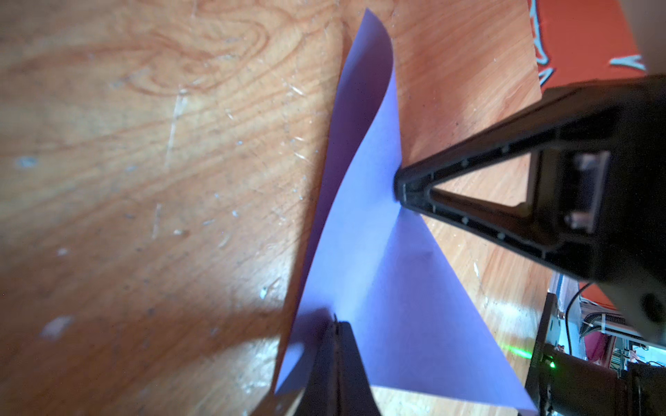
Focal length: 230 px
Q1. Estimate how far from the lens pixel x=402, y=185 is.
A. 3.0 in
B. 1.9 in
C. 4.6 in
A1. C

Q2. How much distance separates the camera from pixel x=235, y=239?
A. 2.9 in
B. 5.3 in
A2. A

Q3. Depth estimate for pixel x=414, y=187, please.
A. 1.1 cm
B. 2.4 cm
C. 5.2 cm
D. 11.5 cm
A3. D

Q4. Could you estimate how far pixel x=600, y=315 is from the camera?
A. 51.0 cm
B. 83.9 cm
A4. A

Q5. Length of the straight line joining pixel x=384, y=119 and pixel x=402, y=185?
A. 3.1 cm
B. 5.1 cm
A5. A

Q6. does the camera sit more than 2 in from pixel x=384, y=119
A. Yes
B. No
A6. A

